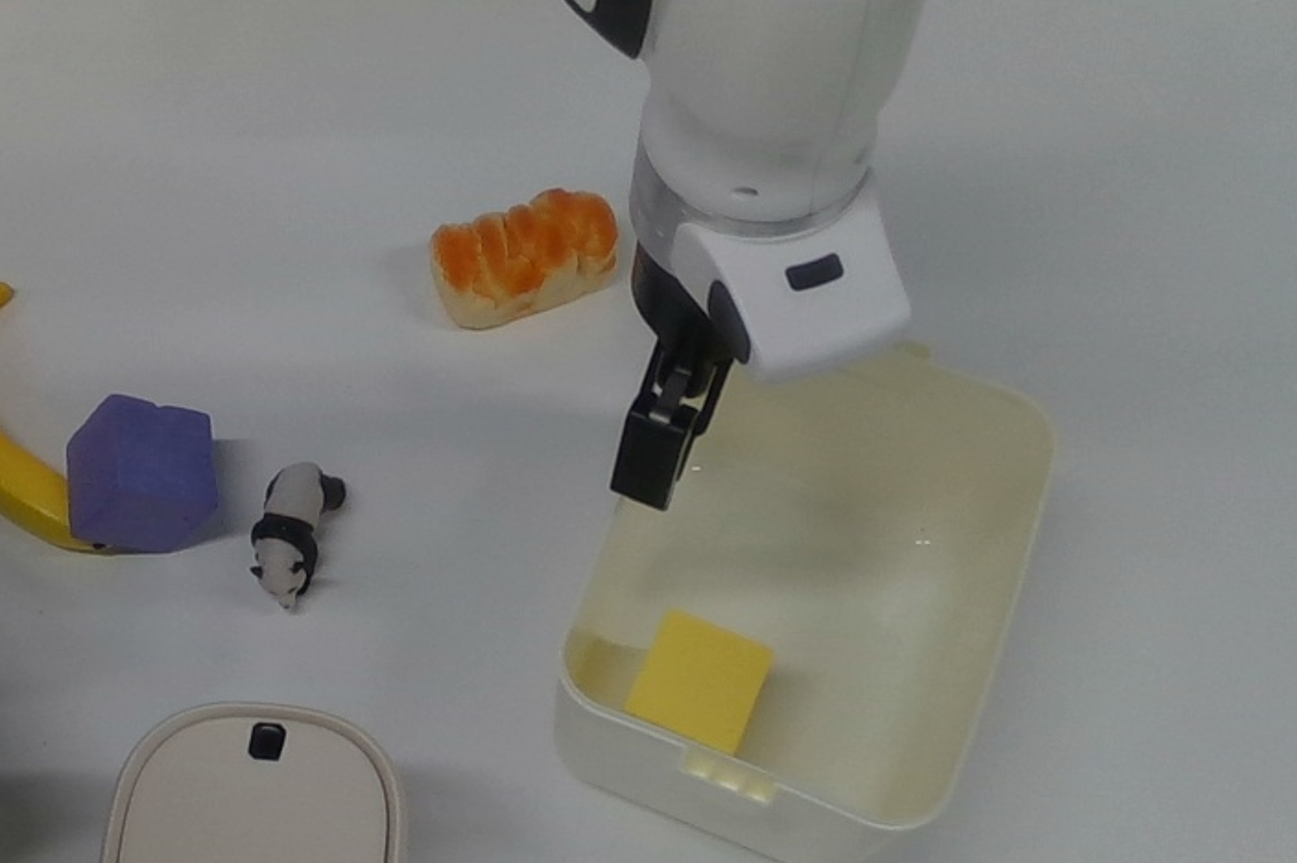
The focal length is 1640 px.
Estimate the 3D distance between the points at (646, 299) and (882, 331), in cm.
11.4
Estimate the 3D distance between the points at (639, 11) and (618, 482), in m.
0.228
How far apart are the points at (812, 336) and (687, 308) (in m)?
0.079
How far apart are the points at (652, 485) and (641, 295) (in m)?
0.090
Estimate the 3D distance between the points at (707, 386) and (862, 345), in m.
0.132
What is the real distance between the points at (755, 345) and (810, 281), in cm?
3.3
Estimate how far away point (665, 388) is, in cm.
71.4
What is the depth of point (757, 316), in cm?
61.1
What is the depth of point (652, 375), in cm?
74.4
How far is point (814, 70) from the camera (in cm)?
53.5
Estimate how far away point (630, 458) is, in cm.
73.1
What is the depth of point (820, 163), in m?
0.586
